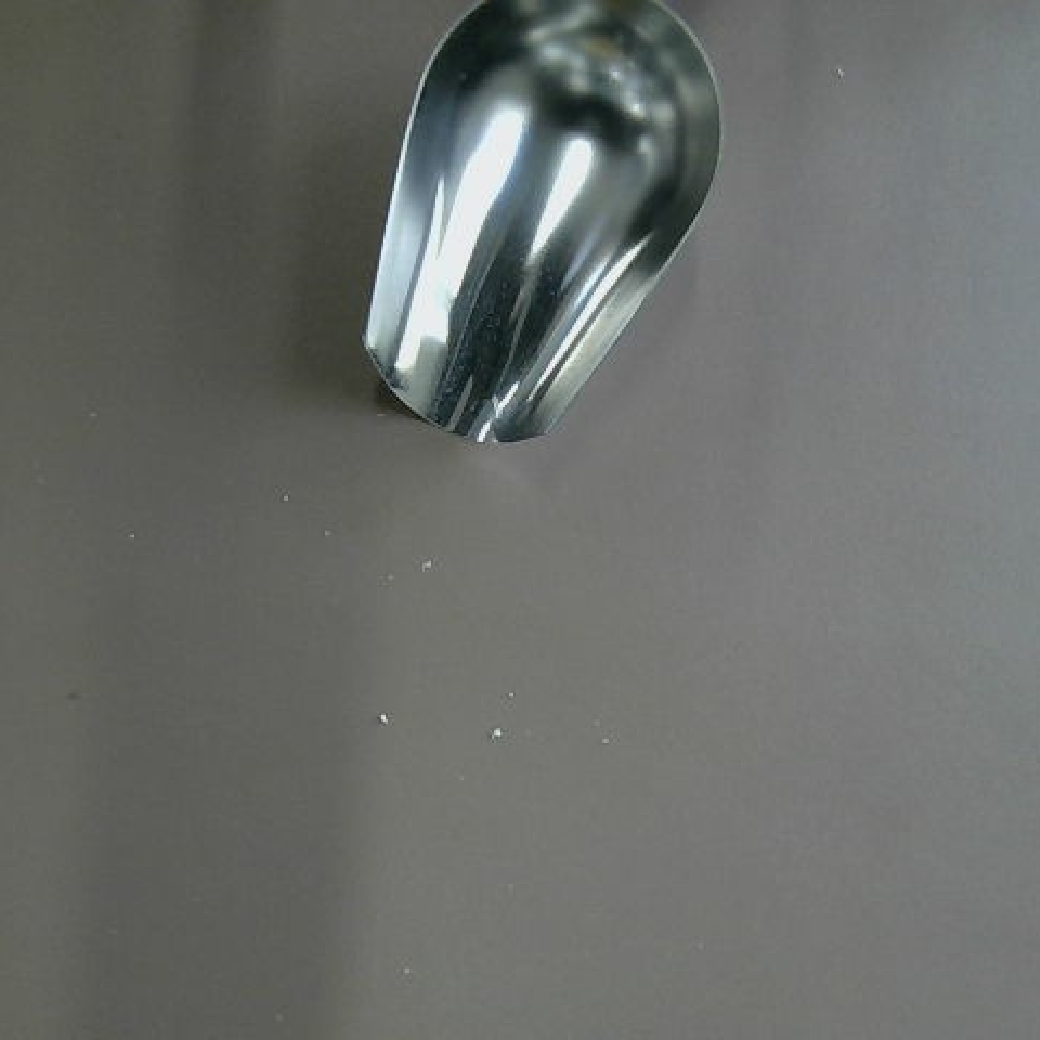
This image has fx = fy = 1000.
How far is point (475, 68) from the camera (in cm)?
31.4
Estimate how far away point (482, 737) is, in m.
0.349
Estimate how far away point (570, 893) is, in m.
0.349
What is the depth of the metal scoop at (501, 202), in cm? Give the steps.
Real span ≈ 9.2 cm
Edge pixels: (399, 173), (674, 251)
Span in pixels = √((674 - 399)² + (251 - 173)²) = 286 px
Distance from the camera = focal length × real span / span in pixels = 1000 × 9.2 / 286 = 32.2 cm
